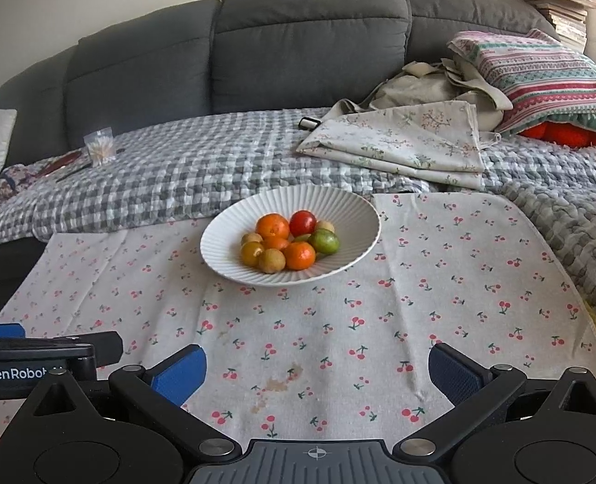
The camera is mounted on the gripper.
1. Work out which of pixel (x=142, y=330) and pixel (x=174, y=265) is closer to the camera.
pixel (x=142, y=330)
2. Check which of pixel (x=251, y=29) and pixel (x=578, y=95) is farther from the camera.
pixel (x=251, y=29)
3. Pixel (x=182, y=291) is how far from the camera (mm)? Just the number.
389
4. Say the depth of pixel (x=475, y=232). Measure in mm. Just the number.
401
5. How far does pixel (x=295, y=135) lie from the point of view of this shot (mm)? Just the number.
681
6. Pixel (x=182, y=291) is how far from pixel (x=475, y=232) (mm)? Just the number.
372
